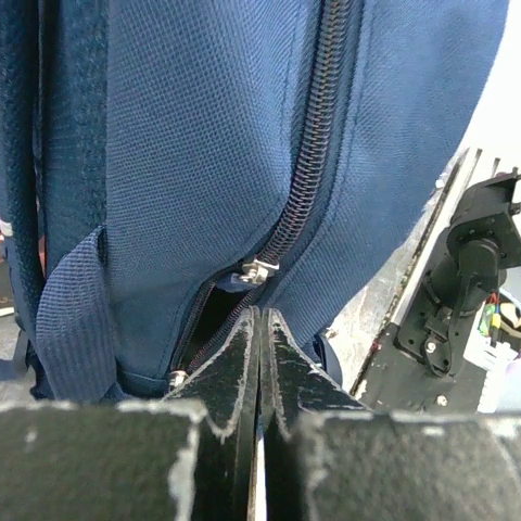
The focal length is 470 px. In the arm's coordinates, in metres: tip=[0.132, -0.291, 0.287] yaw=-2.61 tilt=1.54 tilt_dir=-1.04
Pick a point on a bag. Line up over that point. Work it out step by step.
Bag: pixel (227, 135)
Going straight down, the gripper lands at: (193, 499)
Error right in the picture ~ -0.019 m, ignoring height (the point only appears right of the landing spot because of the viewpoint)
Error up in the picture ~ 0.023 m
Picture right, in the arm's axes = (cos(yaw), sin(yaw)) = (cos(-2.61), sin(-2.61)) = (-0.862, -0.507)
Picture up, in the arm's axes = (-sin(yaw), cos(yaw)) = (0.507, -0.862)
Move = error right * picture right + error up * picture up = -0.019 * (-0.862, -0.507) + 0.023 * (0.507, -0.862) = (0.028, -0.010) m
New position = tip + move = (0.132, -0.291) + (0.028, -0.010) = (0.160, -0.301) m
Distance to move = sqrt(0.028**2 + (-0.010)**2) = 0.030 m
Already lined up (within 0.02 m)? 0.030 >= 0.02, so no
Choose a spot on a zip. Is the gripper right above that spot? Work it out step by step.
Zip: pixel (262, 266)
Going straight down, the gripper lands at: (193, 499)
Error right in the picture ~ -0.002 m
Error up in the picture ~ 0.015 m
Picture right, in the arm's axes = (cos(yaw), sin(yaw)) = (cos(-2.61), sin(-2.61)) = (-0.862, -0.507)
Picture up, in the arm's axes = (-sin(yaw), cos(yaw)) = (0.507, -0.862)
Move = error right * picture right + error up * picture up = -0.002 * (-0.862, -0.507) + 0.015 * (0.507, -0.862) = (0.009, -0.012) m
New position = tip + move = (0.132, -0.291) + (0.009, -0.012) = (0.141, -0.303) m
Distance to move = sqrt(0.009**2 + (-0.012)**2) = 0.015 m
Lined up (within 0.02 m)? 0.015 < 0.02, so yes
